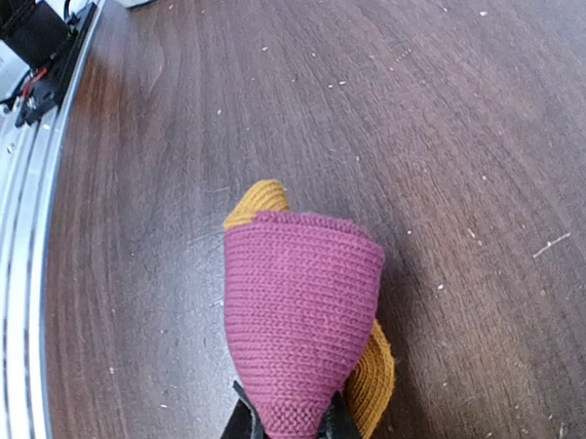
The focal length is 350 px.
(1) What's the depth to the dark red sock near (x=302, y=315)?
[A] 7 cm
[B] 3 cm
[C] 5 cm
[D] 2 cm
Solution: A
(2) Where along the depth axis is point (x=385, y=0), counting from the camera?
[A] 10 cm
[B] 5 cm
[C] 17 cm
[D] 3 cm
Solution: C
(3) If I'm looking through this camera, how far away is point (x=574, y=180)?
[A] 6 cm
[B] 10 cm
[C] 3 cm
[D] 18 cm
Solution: B
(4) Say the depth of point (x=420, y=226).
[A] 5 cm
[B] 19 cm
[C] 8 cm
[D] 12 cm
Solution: D
